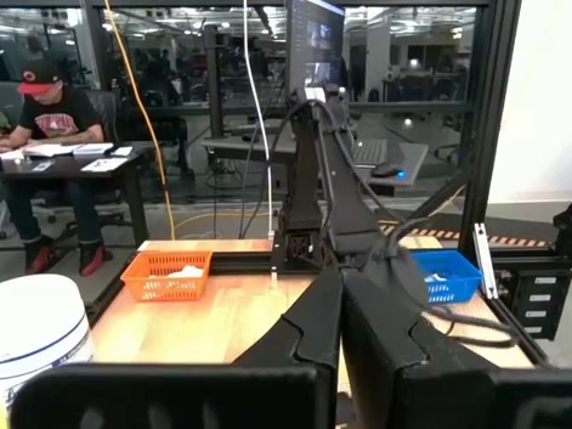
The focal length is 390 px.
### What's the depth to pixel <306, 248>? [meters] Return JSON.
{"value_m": 0.82}

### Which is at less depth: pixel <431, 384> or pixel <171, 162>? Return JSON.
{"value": "pixel <431, 384>"}

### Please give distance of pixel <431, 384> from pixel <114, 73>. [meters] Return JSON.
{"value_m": 3.42}

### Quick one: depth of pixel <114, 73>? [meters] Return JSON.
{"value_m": 3.02}

